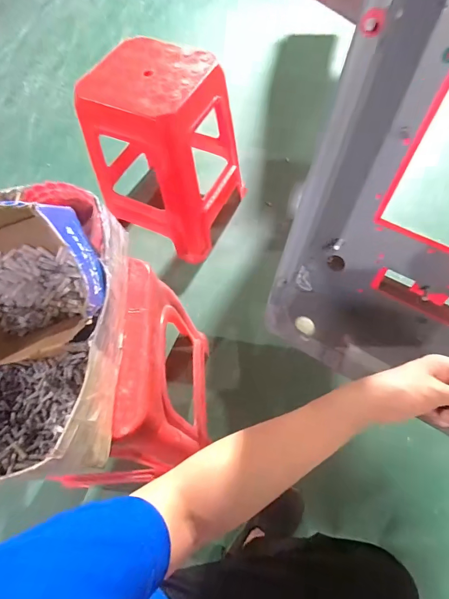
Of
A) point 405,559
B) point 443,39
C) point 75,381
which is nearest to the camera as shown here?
point 443,39

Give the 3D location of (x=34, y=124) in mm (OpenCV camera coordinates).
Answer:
(-867, -800, 1550)

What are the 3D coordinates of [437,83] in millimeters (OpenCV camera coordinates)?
(195, -197, 309)

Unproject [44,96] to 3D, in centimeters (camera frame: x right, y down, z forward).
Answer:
(-84.1, -95.0, 158.4)

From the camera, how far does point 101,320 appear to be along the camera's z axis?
1.332 feet

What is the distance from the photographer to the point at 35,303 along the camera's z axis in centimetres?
41.2

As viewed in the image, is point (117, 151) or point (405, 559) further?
point (117, 151)

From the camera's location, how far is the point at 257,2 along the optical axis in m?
1.831

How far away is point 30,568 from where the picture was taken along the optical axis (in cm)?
18.6

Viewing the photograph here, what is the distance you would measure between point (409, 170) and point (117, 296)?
1324 millimetres

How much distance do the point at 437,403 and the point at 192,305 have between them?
783 millimetres

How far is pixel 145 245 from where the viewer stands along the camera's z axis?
1173 millimetres

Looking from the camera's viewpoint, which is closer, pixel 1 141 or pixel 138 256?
pixel 138 256

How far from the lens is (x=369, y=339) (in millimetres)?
495

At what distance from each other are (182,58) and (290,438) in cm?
95.5

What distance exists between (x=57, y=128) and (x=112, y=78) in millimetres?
937

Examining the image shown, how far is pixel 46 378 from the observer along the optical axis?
404 millimetres

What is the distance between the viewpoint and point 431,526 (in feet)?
2.553

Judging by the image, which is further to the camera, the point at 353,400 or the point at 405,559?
the point at 405,559

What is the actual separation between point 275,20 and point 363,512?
2141mm

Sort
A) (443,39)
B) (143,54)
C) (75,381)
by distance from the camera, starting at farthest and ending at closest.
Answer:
(143,54)
(75,381)
(443,39)

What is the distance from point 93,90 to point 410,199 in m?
1.174

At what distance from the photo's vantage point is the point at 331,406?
33.3cm
